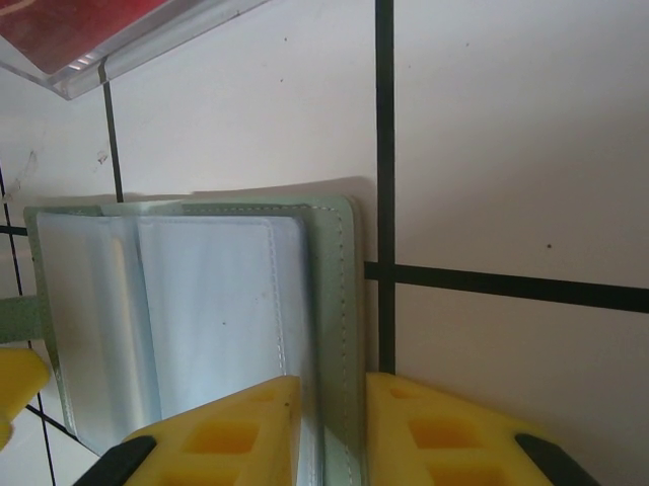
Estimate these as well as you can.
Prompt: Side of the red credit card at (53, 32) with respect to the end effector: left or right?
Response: Should be left.

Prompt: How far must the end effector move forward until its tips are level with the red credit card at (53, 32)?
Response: Roughly 5.8cm.

